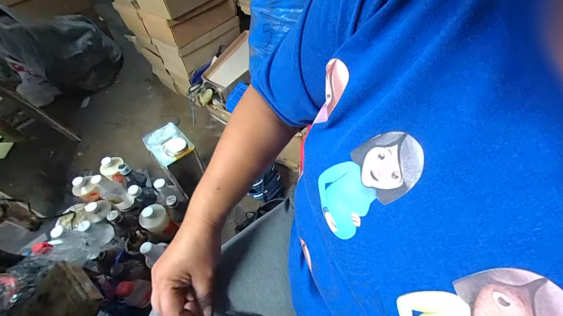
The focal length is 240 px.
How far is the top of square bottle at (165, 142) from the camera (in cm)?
74.3
